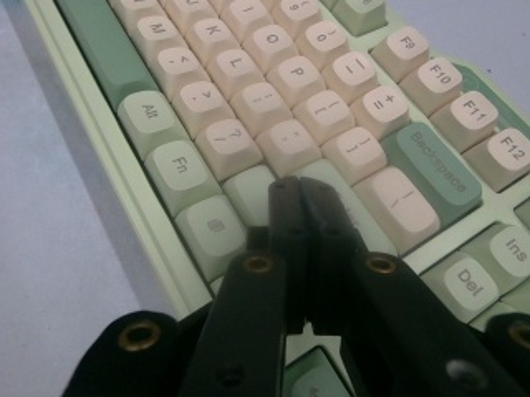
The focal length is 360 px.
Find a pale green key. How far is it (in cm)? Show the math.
Location: (419, 154)
Edges: (401, 131), (466, 211)
Apparent span = √((466 − 401)² + (211 − 131)²) = 103 px
Actual span ≈ 3.4 cm
Depth = focal length × actual span ÷ apparent span = 360 × 3.4 ÷ 103 = 11.9 cm
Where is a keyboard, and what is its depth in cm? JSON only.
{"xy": [237, 95], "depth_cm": 12.9}
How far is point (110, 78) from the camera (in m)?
0.126
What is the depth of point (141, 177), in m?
0.116
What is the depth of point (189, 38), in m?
0.142
